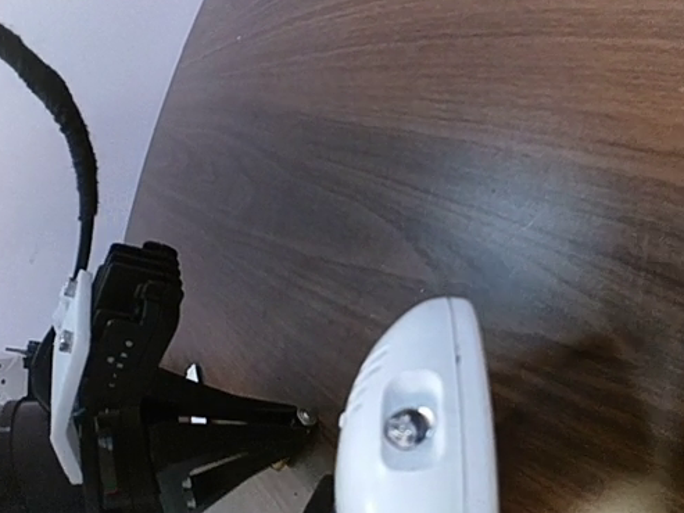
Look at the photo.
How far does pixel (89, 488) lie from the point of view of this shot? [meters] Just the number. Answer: 0.142
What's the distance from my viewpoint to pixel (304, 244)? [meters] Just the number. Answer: 0.256
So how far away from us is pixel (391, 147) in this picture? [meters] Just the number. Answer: 0.212
